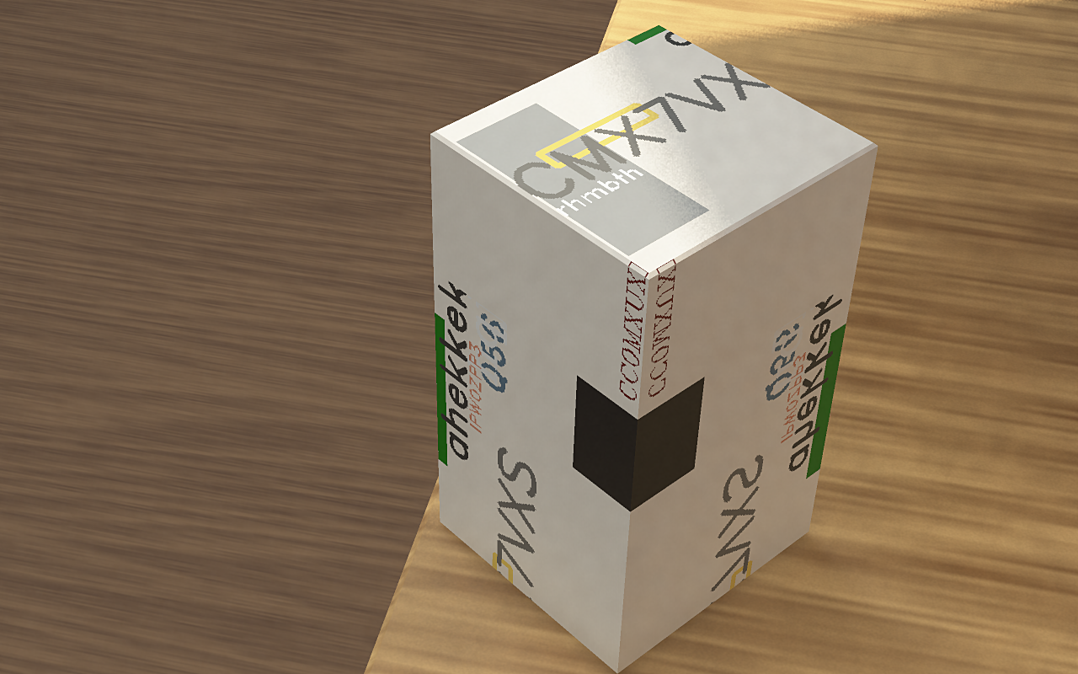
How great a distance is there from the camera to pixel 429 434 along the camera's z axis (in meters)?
1.557

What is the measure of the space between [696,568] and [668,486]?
0.132 feet

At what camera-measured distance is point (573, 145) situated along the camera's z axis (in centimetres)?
37.2

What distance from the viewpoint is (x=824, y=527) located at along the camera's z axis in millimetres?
458

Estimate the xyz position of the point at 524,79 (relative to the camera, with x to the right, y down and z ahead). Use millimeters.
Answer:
(-17, -303, 2015)

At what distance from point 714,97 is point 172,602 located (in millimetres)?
1103

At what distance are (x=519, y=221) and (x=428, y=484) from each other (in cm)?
115.9

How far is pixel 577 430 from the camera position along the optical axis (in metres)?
0.383

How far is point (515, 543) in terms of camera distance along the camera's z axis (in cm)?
42.9

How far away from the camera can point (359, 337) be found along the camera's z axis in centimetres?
165.7

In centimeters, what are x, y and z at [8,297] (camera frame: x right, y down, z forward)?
(-52.4, -3.9, 169.2)

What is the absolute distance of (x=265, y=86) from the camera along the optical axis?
6.537 feet

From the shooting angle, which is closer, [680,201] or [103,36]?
[680,201]

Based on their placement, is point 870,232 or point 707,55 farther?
point 870,232

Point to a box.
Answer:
[639, 331]

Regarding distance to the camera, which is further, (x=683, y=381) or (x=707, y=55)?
(x=707, y=55)

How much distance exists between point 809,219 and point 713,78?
45mm

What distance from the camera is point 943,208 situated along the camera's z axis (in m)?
0.569
